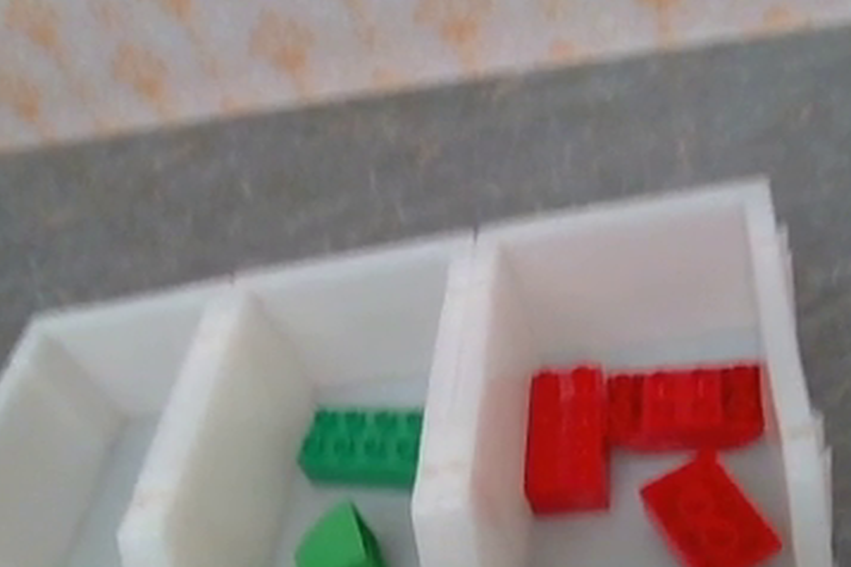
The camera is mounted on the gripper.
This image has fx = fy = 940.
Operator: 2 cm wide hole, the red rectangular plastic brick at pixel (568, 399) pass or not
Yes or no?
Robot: no
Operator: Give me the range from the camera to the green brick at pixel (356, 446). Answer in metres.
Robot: 0.420
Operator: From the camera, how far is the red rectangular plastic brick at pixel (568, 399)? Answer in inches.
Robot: 15.6
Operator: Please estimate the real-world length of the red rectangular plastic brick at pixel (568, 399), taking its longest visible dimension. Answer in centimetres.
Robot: 6.0
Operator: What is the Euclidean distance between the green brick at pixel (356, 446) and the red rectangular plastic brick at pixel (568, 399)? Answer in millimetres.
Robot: 98
